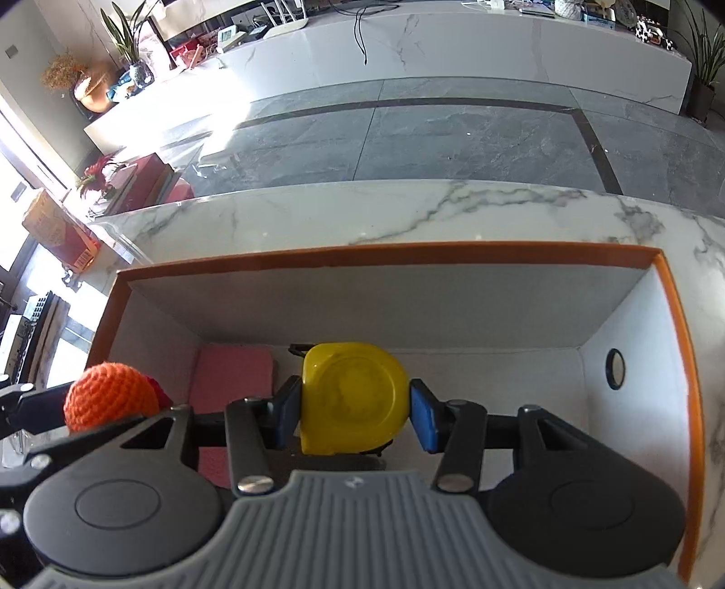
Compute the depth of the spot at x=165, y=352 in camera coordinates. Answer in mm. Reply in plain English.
The spot at x=165, y=352 sits 213mm from the camera.
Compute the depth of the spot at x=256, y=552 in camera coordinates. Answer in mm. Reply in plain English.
The spot at x=256, y=552 sits 40mm from the camera.
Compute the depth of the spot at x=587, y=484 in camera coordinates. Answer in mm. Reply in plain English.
The spot at x=587, y=484 sits 50mm from the camera.
